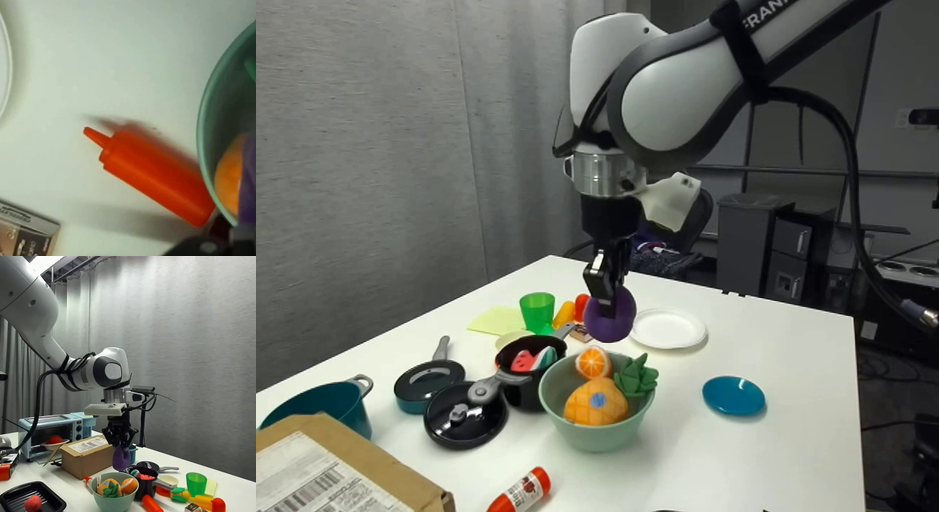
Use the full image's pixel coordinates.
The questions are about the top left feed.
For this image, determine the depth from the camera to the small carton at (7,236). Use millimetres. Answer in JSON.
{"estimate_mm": 418}

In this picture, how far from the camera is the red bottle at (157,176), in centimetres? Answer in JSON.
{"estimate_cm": 35.3}

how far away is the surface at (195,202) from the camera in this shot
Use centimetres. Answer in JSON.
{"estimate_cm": 35.2}

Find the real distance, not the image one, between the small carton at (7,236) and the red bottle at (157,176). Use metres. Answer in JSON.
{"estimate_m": 0.147}

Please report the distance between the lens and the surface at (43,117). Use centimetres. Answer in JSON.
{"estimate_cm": 39.6}

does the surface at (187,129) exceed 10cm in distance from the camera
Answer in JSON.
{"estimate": true}

